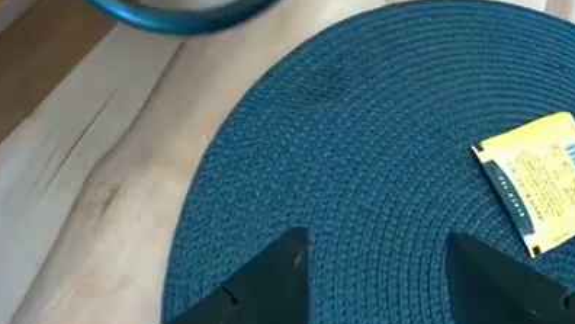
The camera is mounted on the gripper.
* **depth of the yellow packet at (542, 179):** 23.9 cm.
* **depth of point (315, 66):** 24.8 cm.
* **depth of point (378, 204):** 22.4 cm.
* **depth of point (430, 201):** 22.9 cm.
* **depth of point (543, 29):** 29.1 cm.
